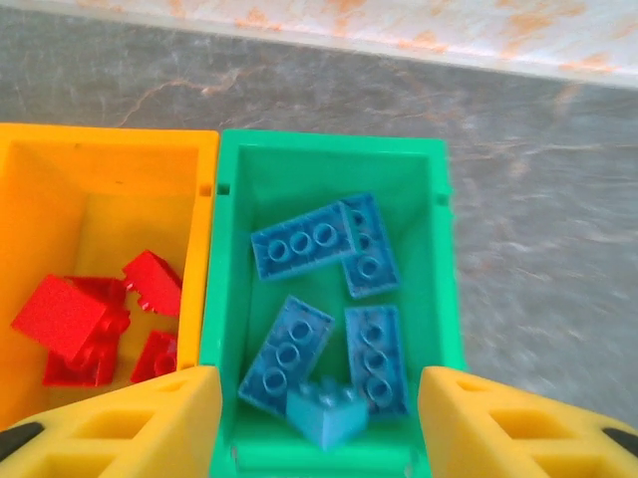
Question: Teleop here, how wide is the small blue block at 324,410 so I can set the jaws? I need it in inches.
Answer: Approx. 1.5 in.

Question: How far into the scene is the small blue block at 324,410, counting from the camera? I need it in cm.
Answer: Approx. 19.8 cm.

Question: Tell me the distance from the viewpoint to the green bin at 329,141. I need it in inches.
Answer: Approx. 8.2 in.

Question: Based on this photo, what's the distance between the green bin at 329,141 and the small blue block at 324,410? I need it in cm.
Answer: Approx. 13.9 cm.

